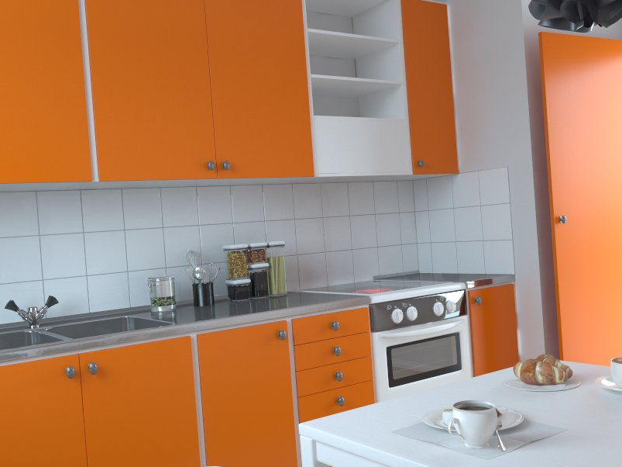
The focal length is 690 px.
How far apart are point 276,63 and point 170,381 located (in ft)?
4.95

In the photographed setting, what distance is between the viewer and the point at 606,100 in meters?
3.59

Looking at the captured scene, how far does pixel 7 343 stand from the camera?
8.36ft

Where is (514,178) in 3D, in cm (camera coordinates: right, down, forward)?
(103, -28, 354)

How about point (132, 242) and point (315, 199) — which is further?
point (315, 199)

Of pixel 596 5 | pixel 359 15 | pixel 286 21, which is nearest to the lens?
pixel 596 5

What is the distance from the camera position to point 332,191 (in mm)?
3741

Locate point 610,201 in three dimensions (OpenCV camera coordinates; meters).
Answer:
(1.52, -0.16, 3.58)

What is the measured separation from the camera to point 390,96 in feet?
12.0

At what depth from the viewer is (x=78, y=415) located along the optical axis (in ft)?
7.25

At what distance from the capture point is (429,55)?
3.71m

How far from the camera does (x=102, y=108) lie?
2.62 metres

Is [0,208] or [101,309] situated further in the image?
[101,309]

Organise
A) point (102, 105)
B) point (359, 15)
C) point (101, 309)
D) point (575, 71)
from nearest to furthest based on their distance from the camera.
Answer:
point (102, 105), point (101, 309), point (575, 71), point (359, 15)

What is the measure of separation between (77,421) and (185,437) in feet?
1.33

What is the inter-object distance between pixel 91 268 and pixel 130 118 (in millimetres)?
694

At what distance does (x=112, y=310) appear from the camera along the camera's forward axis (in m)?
2.97

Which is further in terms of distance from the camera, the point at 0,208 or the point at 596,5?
the point at 0,208

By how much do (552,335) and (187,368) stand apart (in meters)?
1.96

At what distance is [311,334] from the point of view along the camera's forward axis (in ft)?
9.15

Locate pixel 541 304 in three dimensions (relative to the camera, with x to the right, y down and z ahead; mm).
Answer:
(1137, 351, 3457)

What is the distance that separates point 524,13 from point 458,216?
3.56 feet

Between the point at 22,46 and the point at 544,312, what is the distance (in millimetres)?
2655
